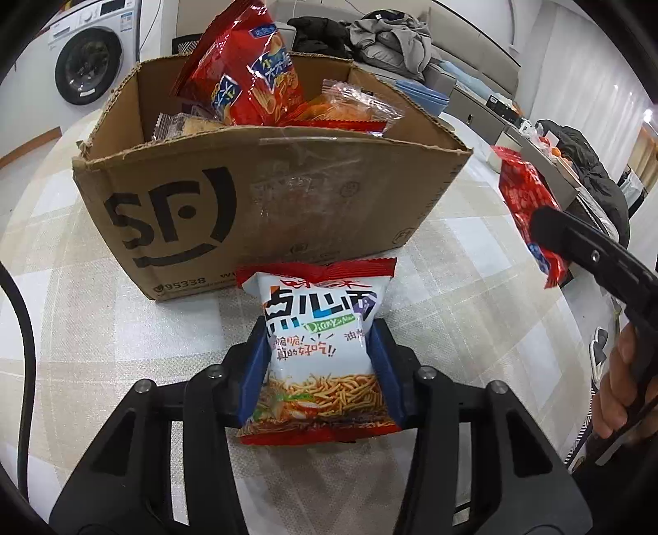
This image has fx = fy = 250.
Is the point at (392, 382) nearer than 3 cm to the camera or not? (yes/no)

No

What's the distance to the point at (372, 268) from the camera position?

13.5 cm

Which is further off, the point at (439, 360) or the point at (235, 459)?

The point at (439, 360)

